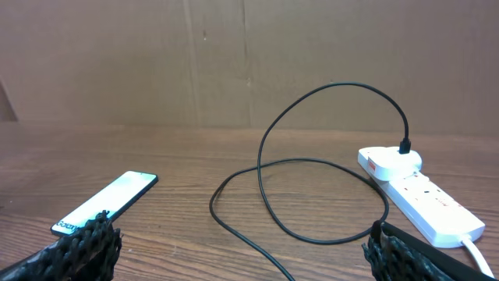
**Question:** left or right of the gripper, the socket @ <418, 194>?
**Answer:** right

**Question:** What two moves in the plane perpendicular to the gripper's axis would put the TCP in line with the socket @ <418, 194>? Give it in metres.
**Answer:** right by 0.229 m, then down by 0.137 m

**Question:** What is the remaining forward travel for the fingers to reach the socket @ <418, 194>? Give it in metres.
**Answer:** around 0.206 m

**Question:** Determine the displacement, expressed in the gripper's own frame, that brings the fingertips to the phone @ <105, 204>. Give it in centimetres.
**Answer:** left by 22.7 cm, then down by 19.0 cm, then forward by 24.8 cm

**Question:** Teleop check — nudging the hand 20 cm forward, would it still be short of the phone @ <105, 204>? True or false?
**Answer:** true

